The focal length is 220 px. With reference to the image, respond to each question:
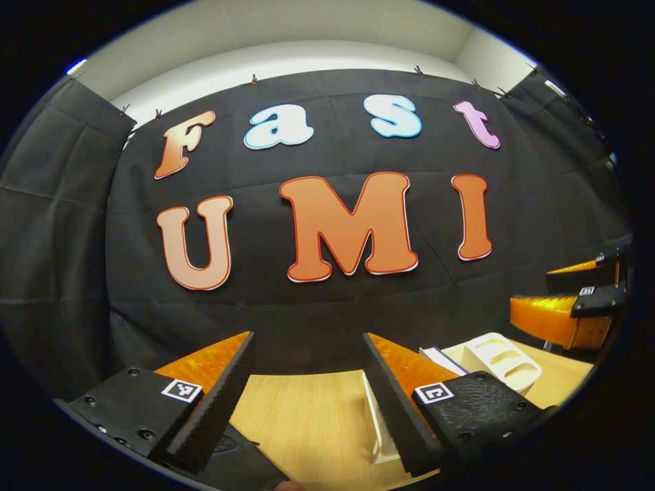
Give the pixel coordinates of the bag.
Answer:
(226, 453)

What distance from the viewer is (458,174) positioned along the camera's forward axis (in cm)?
58.2

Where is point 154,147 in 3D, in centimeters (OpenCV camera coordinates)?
(-71.0, -48.4, 61.2)

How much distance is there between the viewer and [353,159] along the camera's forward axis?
0.60 meters

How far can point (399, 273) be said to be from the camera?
604 mm

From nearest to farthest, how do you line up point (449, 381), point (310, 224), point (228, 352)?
point (449, 381) < point (228, 352) < point (310, 224)

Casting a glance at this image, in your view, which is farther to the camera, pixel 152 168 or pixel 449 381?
pixel 152 168

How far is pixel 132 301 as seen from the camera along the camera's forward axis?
58.9 cm

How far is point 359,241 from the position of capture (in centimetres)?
59.1

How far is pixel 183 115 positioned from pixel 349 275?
993 mm

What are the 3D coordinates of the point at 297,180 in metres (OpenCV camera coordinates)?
(-0.084, -0.212, 0.595)

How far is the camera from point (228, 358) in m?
0.10

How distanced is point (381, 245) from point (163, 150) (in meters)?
0.92

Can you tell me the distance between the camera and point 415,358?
10.3cm

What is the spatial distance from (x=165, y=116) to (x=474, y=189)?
1.30m

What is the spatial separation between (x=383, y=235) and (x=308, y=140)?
400mm

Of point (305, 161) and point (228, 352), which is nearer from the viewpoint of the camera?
point (228, 352)

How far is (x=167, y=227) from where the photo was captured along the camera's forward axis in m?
0.61

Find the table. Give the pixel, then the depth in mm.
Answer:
(308, 409), 432 mm
